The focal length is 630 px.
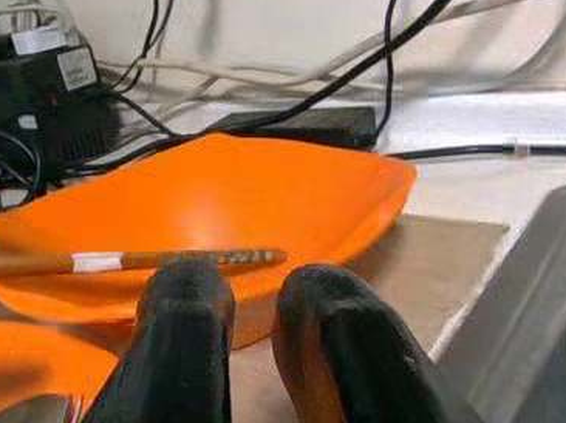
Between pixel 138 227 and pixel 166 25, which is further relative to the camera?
pixel 166 25

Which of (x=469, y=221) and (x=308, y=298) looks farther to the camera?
(x=469, y=221)

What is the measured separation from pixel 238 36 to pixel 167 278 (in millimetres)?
468

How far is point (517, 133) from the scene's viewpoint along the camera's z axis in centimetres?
42.7

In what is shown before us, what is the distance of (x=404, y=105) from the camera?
1.536ft

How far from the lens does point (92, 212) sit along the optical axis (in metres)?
0.33

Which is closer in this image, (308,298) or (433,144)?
(308,298)

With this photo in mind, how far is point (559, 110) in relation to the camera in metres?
0.42

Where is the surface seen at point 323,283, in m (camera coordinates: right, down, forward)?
(0.006, 0.011, 0.092)

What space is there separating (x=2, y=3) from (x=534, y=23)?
577 millimetres

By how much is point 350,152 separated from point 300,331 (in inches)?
9.04

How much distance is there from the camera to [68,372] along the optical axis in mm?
242

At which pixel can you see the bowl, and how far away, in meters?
(223, 206), 0.346 meters

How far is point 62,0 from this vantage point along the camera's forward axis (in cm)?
64.0

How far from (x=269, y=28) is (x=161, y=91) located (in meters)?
0.14

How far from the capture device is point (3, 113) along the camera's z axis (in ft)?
1.83

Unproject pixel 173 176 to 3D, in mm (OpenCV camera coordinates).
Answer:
(-63, -20, 354)

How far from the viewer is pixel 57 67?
1.830 feet
